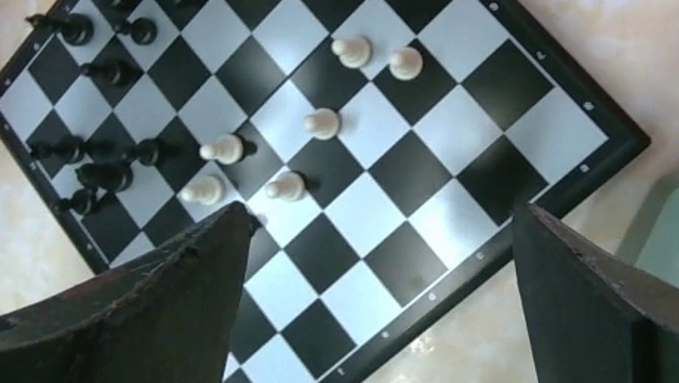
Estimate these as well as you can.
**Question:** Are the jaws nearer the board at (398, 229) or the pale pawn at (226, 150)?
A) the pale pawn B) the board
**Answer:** B) the board

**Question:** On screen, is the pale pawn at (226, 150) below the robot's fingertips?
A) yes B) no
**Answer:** B) no

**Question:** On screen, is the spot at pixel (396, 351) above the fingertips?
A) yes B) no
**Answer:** B) no

